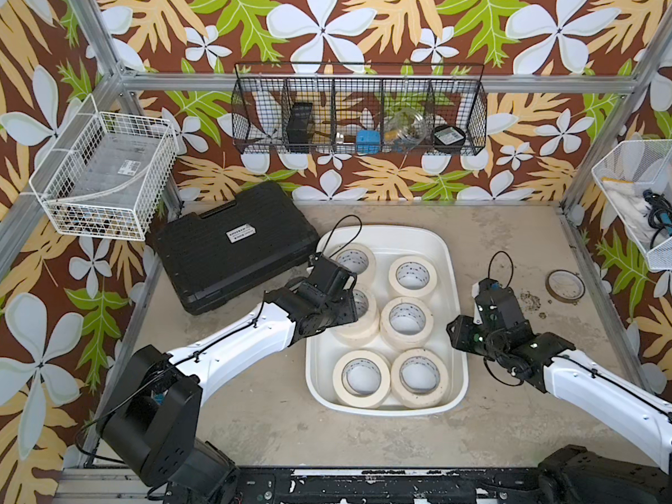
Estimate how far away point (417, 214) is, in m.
1.22
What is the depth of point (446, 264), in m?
0.99
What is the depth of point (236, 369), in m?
0.51
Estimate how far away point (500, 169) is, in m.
1.20
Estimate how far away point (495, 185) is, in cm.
123.0
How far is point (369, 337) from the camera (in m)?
0.93
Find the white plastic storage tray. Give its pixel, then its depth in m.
(402, 352), 0.866 m
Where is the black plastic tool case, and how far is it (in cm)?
(225, 249), 105.1 cm
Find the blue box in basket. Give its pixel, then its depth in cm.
(368, 140), 96.9 cm
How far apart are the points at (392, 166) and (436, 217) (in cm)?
20.2
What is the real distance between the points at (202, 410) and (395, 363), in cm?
47.6
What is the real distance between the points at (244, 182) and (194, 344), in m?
0.79
